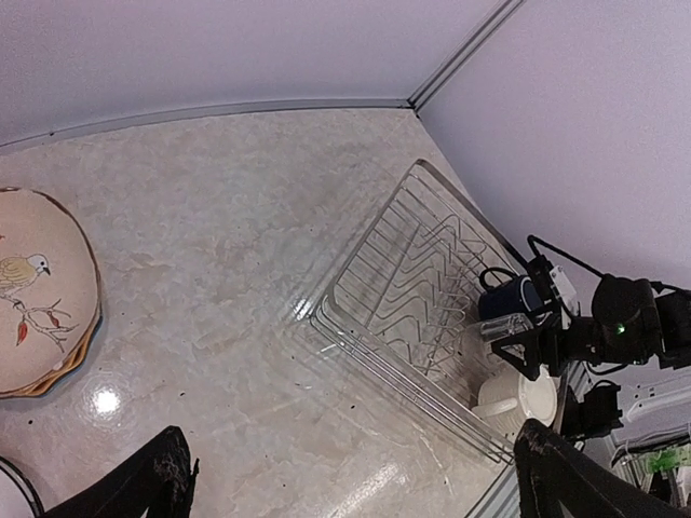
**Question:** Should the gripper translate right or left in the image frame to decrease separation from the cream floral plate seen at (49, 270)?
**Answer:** left

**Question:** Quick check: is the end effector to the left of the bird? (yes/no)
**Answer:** no

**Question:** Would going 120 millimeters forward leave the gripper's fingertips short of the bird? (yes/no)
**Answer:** yes

